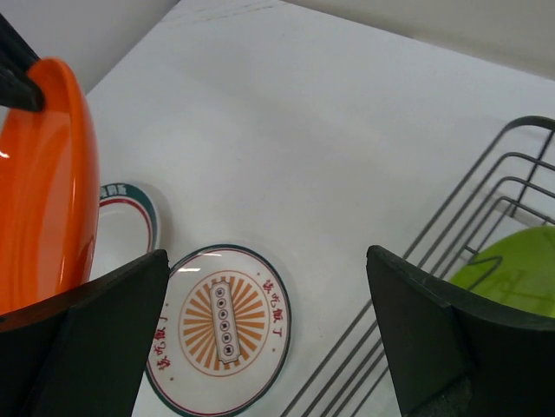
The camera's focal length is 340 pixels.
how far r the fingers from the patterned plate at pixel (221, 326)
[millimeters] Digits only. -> 252
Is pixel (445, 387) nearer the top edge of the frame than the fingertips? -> no
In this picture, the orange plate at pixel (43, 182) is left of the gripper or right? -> left
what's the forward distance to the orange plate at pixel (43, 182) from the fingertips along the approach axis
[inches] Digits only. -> 1.5
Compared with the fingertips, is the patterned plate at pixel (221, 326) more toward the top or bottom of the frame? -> bottom
